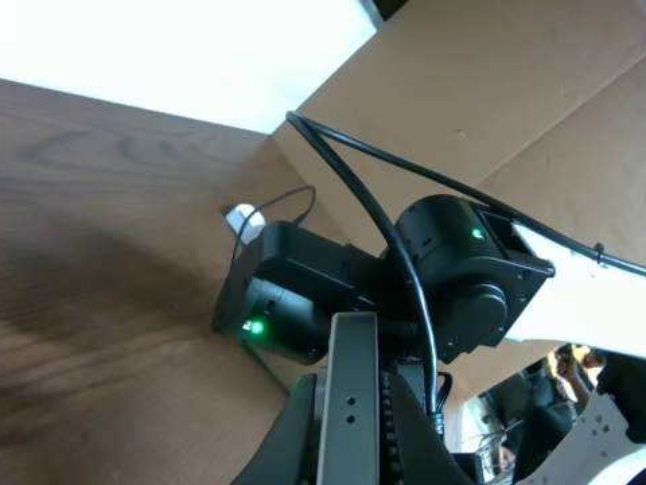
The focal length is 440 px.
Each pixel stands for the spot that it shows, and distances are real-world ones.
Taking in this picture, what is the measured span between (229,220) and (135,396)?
1.185 feet

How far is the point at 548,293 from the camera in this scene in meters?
0.235

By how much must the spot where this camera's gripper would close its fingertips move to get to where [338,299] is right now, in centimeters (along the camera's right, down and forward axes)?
(0.1, -0.3, 14.6)

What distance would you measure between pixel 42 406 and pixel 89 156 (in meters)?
0.319

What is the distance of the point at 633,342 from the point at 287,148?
95.1 centimetres

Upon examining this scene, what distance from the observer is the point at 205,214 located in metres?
0.668

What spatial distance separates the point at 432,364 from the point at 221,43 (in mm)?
680

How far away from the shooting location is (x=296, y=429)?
7.0 centimetres

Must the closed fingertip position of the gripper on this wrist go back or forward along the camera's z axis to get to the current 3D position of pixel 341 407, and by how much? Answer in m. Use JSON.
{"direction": "back", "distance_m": 0.018}

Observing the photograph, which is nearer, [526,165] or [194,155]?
[194,155]

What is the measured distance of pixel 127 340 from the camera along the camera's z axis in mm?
420

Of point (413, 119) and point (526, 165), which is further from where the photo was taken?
point (413, 119)

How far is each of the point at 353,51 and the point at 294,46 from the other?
0.221 m

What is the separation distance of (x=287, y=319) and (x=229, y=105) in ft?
2.476

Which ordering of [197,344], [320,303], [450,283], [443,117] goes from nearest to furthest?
[450,283], [320,303], [197,344], [443,117]

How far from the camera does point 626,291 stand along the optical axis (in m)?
0.248

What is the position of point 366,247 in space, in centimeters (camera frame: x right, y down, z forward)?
(10.8, 1.1, 105.1)

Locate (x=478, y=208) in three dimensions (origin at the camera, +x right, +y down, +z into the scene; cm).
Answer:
(9.5, -2.1, 25.9)

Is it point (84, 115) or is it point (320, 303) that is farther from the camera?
point (84, 115)

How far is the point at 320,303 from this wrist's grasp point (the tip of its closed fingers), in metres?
0.148

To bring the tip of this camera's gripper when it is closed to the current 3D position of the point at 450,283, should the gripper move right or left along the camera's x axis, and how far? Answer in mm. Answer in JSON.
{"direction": "right", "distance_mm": 57}

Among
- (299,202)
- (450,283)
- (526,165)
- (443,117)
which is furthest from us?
(299,202)

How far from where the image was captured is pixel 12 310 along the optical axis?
1.175 feet

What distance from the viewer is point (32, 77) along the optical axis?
1.809ft

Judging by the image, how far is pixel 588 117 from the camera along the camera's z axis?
820mm

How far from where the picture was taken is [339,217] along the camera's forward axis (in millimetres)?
1073

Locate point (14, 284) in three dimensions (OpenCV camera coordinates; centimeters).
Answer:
(-24.6, 3.4, 37.3)
